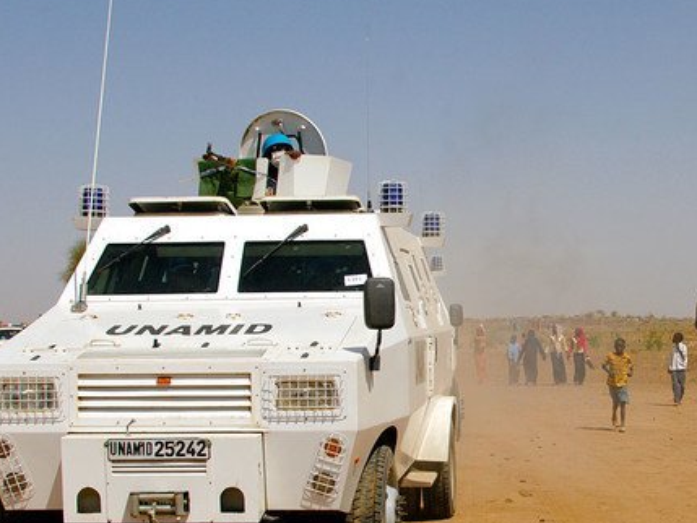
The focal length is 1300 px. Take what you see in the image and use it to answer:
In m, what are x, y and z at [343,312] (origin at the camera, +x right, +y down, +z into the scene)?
(-0.03, 0.36, 9.08)

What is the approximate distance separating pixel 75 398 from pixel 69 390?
7cm

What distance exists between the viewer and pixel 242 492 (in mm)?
7610

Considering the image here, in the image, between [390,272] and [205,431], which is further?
[390,272]

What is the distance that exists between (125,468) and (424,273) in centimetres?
587

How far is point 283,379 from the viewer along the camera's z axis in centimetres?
766

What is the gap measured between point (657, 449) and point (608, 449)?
0.67 meters

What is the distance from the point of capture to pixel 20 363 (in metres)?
7.92

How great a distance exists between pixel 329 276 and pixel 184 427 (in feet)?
7.61

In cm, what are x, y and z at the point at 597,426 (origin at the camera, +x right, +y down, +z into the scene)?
(423, 281, 2212)

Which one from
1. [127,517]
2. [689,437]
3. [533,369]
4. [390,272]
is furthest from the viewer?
[533,369]

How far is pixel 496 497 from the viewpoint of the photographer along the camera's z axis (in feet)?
42.4

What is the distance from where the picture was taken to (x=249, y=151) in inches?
500

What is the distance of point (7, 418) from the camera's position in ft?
25.7

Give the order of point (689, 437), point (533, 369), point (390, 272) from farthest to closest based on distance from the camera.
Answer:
1. point (533, 369)
2. point (689, 437)
3. point (390, 272)

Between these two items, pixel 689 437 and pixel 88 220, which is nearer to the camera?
pixel 88 220

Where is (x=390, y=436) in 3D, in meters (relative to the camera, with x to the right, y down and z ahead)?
(0.28, 1.17, 8.74)

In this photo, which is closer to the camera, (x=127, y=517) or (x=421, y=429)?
(x=127, y=517)

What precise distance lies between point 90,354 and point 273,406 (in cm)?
123

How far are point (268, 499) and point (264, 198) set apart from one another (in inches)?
142

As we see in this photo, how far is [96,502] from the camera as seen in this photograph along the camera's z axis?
769 cm

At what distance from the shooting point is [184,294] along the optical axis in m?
9.56

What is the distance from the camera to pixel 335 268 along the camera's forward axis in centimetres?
974
